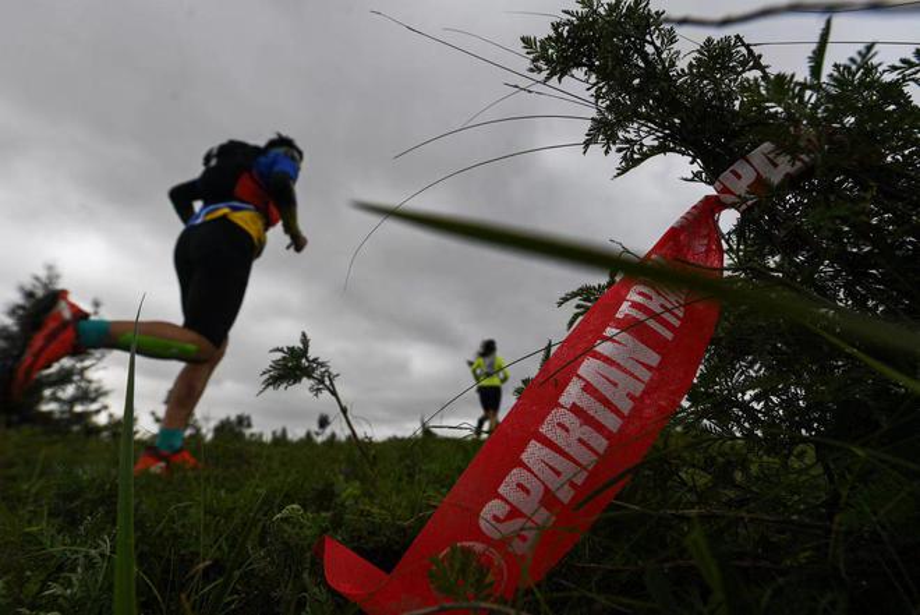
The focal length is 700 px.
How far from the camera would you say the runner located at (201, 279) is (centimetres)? 260.1
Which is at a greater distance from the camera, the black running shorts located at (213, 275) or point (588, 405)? black running shorts located at (213, 275)
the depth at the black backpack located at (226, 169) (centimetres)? 284.5
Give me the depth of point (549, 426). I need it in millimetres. 1031
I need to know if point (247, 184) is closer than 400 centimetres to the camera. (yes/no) Yes
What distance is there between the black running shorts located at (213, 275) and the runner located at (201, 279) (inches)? 1.8
